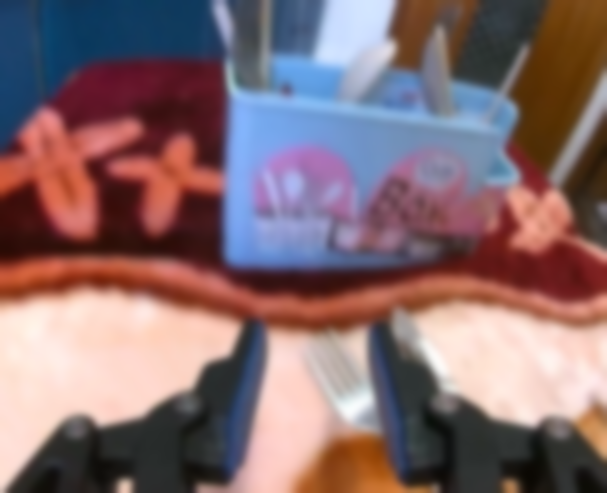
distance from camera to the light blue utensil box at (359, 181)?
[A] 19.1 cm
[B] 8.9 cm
A
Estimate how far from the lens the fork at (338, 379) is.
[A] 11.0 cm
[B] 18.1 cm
B
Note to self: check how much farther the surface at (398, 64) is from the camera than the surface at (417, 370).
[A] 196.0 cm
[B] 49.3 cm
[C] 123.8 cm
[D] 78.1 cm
C
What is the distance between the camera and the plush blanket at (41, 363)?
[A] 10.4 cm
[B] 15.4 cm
B
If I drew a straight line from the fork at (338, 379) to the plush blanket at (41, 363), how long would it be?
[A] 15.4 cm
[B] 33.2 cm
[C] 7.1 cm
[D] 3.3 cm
A
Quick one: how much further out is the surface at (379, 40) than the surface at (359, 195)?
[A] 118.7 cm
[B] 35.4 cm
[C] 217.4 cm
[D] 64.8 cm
A
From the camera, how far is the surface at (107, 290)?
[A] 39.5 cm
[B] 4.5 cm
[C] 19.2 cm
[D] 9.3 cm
C
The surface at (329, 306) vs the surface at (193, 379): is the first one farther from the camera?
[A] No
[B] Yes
B
